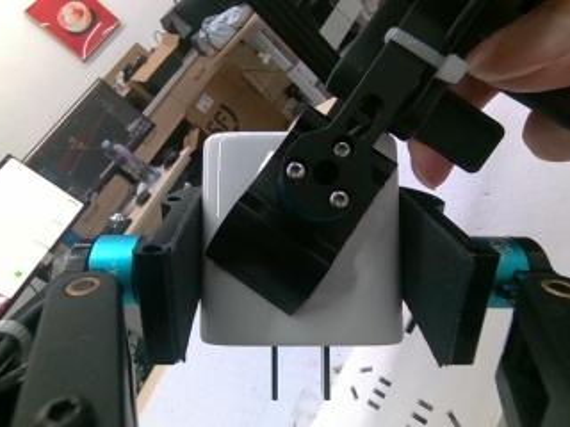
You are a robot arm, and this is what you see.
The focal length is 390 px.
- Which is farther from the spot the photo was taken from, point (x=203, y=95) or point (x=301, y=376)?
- Point (x=203, y=95).
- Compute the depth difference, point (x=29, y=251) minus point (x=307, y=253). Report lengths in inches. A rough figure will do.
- 54 inches.
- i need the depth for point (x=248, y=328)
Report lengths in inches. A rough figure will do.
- 4 inches.
